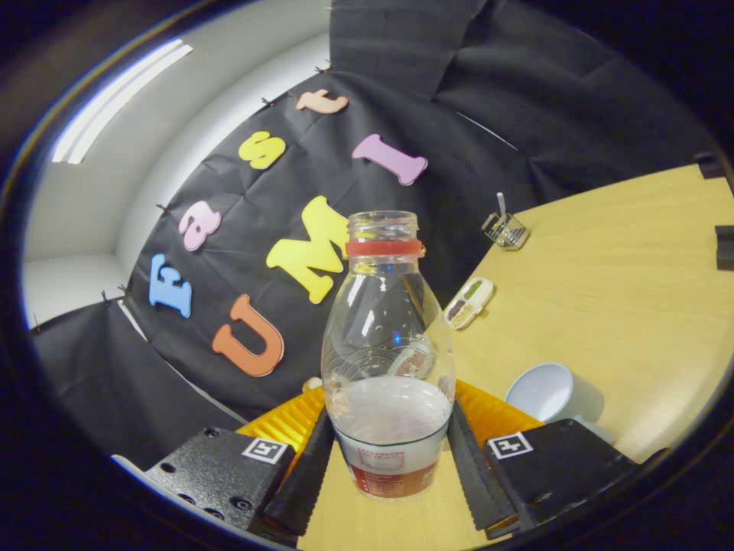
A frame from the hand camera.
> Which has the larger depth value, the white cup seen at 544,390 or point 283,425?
That's the white cup seen at 544,390.
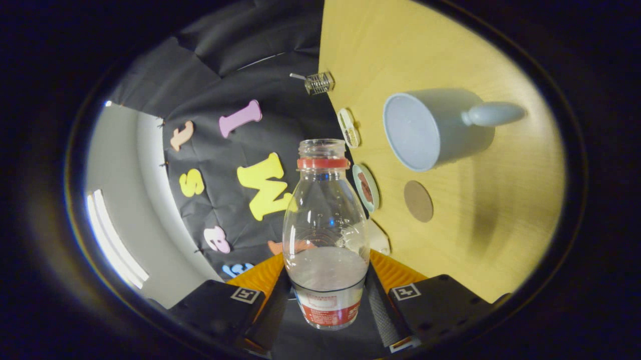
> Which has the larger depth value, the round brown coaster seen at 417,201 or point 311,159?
That's the round brown coaster seen at 417,201.
